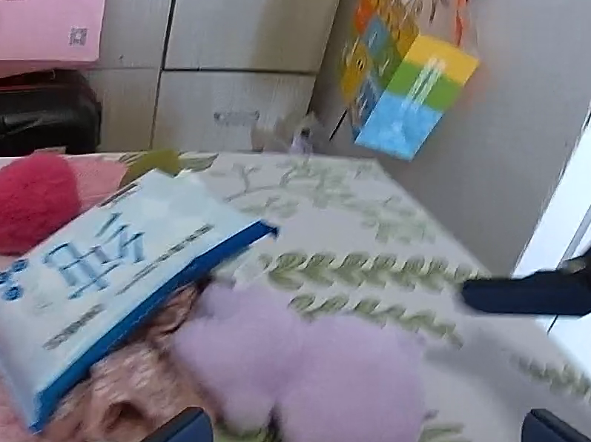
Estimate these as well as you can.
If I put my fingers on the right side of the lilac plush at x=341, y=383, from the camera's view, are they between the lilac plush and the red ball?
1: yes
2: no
2: no
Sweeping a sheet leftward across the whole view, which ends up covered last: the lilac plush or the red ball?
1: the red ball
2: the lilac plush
1: the red ball
